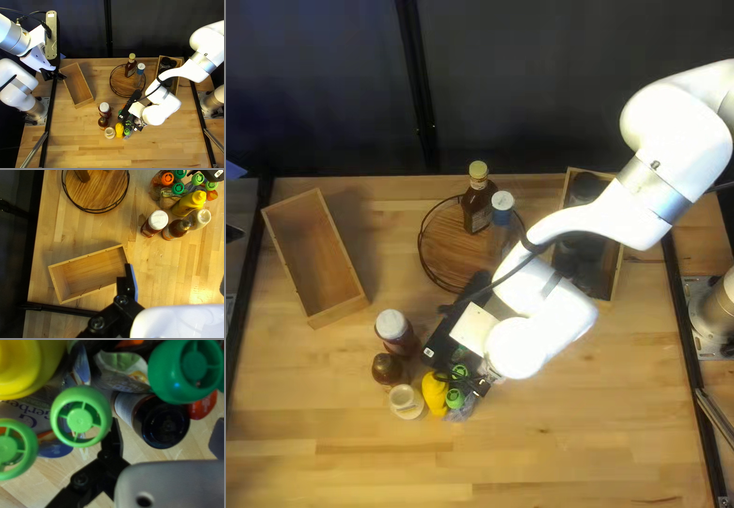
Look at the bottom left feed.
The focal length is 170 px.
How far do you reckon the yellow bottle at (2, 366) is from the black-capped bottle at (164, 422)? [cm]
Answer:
It's about 12.0 cm.
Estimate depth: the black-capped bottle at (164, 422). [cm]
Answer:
It's roughly 14.5 cm from the lens.
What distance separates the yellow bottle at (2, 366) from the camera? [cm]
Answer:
7.1 cm from the camera.
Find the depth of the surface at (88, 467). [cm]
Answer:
Estimated at 11.3 cm.
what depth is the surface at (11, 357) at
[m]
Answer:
0.073 m.
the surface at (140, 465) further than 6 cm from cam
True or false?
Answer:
True
